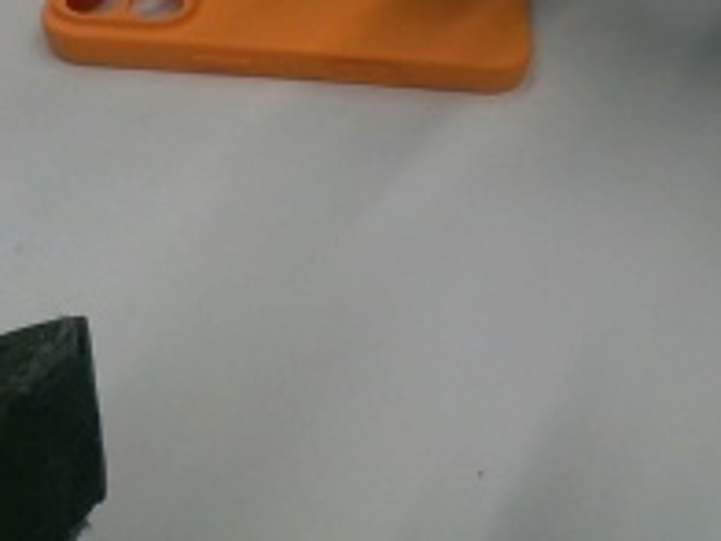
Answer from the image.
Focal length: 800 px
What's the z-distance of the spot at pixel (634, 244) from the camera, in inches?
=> 8.4 in
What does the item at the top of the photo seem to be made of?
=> It seems to be made of smooth silicone or plastic.
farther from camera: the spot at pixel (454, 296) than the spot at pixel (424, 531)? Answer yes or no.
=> yes
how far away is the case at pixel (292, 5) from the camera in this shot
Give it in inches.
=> 10.3 in
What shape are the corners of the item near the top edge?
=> Its corners are rounded.
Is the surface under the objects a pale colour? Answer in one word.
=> Yes
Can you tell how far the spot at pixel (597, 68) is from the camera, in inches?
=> 10.4 in
